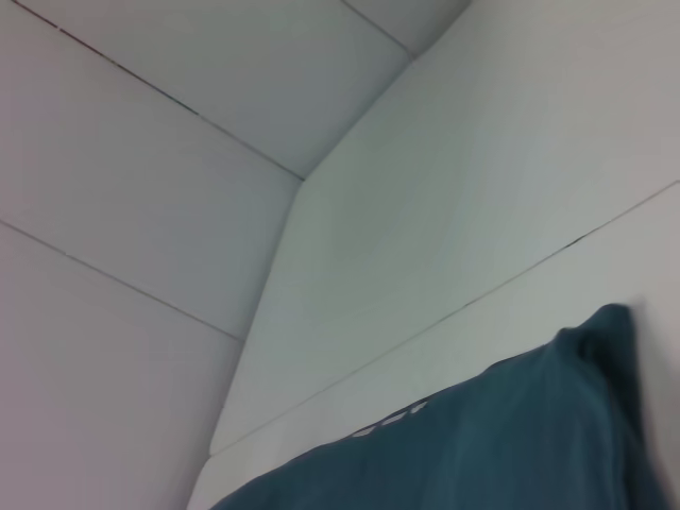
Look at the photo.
| 3D distance between the shirt at (x=510, y=447) and the spot at pixel (x=252, y=100) | 91.2 cm. |
| the shirt at (x=510, y=447) depth | 40.5 cm. |
| distance the spot at pixel (x=316, y=372) to the spot at pixel (x=18, y=445) | 42.4 cm. |
| direct distance the spot at pixel (x=362, y=40)–the spot at pixel (x=515, y=369) | 76.3 cm. |
| the spot at pixel (x=252, y=100) vs the spot at pixel (x=353, y=459) depth delta | 62.0 cm. |
| deeper of the spot at pixel (x=362, y=40) and the spot at pixel (x=316, y=372) | The spot at pixel (x=362, y=40). |
| sensor-to-spot at pixel (x=515, y=369) distance | 43.7 cm. |
